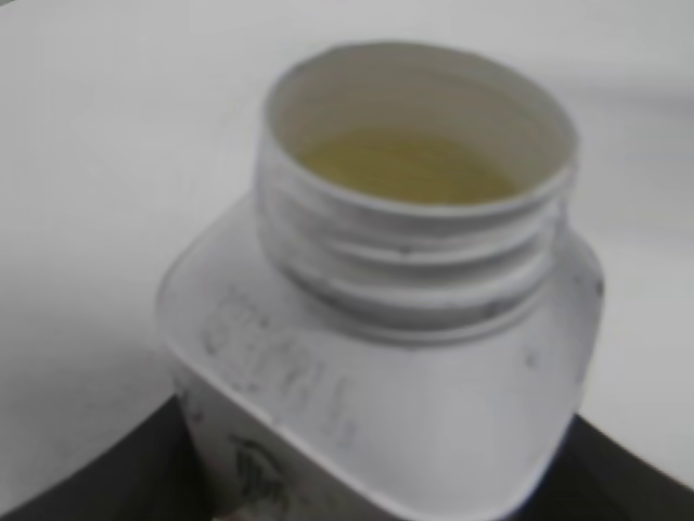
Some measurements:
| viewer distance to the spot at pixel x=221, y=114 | 262 mm |
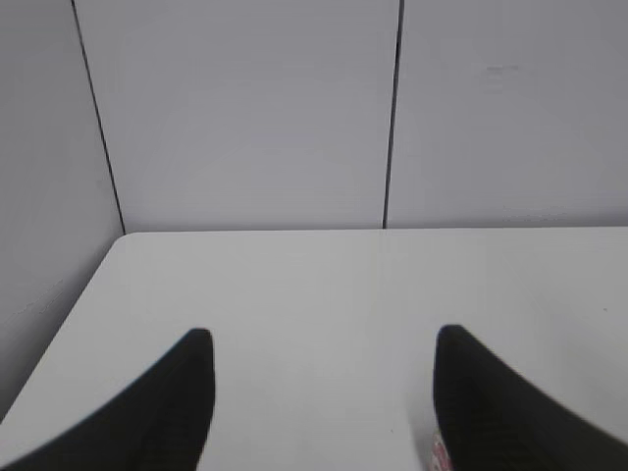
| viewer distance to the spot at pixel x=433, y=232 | 752 mm |
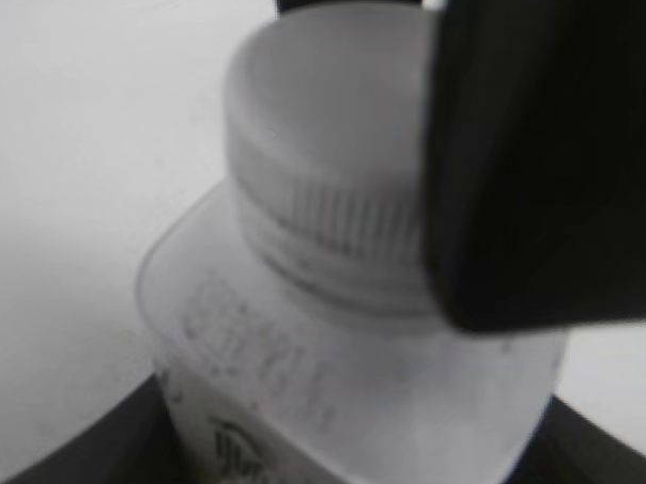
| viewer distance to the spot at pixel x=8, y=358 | 156 mm |
